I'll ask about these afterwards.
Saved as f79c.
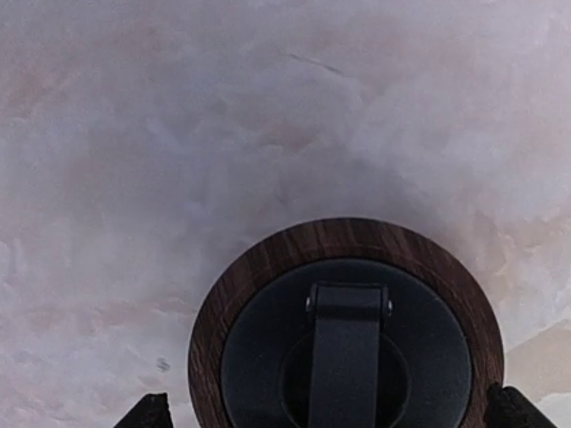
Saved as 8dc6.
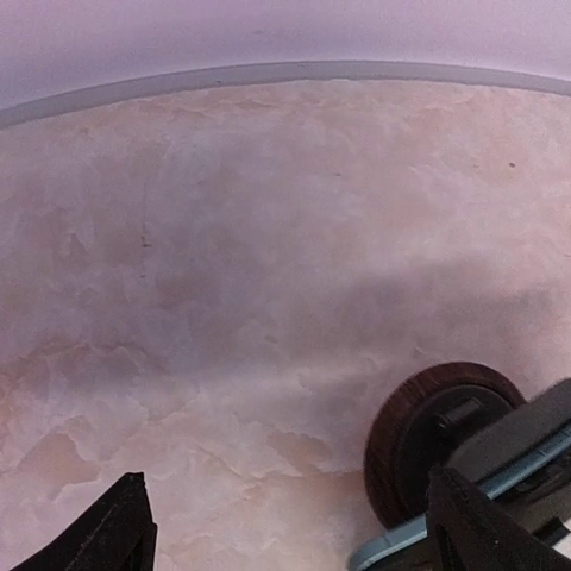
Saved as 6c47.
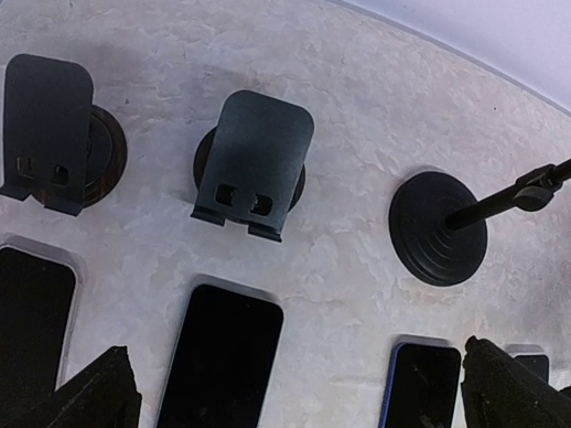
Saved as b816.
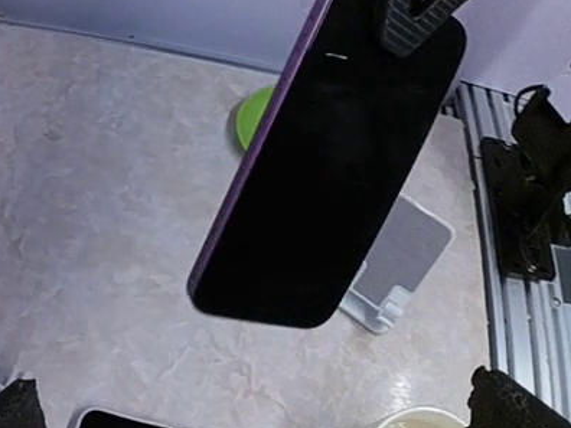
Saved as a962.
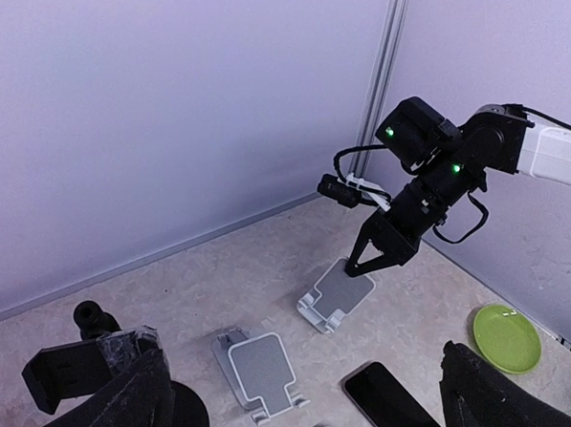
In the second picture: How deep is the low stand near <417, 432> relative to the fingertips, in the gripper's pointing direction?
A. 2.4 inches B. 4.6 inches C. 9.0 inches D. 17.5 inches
A
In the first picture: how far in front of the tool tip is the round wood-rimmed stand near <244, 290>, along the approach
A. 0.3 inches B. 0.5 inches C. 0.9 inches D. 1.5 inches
D
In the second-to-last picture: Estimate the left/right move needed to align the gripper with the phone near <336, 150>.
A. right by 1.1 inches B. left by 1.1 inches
A
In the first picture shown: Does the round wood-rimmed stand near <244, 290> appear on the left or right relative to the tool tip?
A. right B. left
B
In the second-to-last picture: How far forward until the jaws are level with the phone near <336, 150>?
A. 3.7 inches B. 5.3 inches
A
